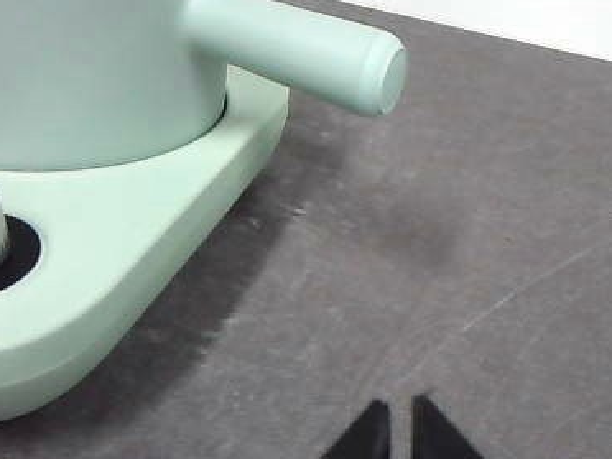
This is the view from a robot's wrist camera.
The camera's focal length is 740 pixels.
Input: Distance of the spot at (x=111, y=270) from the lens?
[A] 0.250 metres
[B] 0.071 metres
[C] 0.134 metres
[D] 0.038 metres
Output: A
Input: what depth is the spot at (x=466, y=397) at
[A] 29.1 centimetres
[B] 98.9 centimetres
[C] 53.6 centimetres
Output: A
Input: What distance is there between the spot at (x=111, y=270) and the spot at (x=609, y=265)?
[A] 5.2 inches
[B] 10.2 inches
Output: B
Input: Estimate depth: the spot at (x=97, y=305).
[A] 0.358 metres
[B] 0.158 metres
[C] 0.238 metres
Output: C
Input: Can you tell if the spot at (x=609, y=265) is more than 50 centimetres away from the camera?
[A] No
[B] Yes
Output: A
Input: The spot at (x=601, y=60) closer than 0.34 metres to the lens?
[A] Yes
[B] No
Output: B
